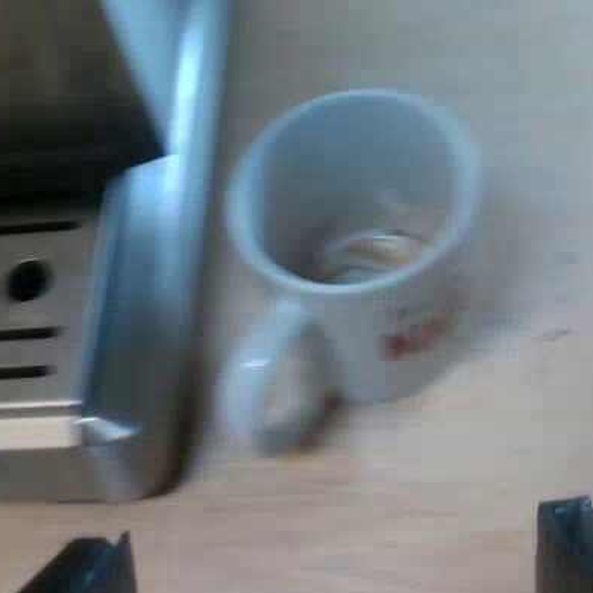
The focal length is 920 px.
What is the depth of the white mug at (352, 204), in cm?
35.5
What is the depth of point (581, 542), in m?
0.103
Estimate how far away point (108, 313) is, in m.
0.352
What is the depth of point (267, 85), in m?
0.459
